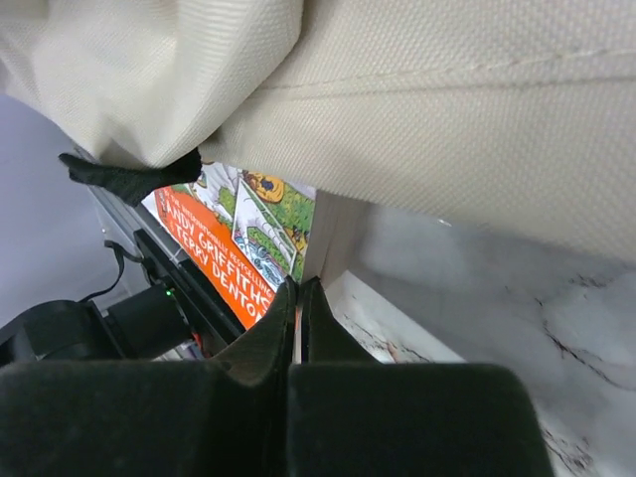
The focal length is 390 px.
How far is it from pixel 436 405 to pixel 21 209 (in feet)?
2.052

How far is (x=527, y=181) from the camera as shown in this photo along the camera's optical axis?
2.40 inches

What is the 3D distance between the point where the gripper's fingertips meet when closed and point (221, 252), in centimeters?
5.7

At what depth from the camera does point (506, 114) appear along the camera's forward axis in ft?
0.193

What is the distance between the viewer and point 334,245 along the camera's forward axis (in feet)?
0.453

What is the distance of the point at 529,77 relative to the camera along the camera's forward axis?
55mm

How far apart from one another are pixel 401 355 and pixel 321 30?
0.123 meters

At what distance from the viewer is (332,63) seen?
0.254 ft

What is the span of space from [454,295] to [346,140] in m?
0.066

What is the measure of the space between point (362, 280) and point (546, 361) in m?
0.069

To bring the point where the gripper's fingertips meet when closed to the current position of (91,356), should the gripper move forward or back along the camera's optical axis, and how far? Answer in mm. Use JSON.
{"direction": "forward", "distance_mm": 147}

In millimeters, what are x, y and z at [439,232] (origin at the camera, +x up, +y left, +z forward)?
(3, -36, 117)

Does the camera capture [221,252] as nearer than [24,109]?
Yes

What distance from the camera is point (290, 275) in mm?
143

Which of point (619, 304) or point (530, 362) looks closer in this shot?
point (619, 304)

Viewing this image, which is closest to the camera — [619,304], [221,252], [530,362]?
[619,304]

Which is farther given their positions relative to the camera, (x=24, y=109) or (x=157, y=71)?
(x=24, y=109)

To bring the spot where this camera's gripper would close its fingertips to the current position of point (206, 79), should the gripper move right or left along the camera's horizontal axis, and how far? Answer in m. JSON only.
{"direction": "left", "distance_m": 0.019}

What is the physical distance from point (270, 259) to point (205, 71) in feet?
0.264

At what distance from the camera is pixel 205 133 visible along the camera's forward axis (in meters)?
0.100

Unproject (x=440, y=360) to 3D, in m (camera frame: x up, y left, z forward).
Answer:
(-0.043, -0.043, 0.139)

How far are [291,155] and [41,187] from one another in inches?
21.59

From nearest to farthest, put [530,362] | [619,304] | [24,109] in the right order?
[619,304]
[530,362]
[24,109]

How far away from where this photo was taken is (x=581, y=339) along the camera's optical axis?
0.316 ft

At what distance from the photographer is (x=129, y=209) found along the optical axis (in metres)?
0.426

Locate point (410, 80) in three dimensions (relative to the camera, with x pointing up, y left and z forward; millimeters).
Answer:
(28, -16, 67)

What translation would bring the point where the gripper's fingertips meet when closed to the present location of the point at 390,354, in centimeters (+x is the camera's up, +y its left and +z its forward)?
(-2.8, -3.5, 1.3)
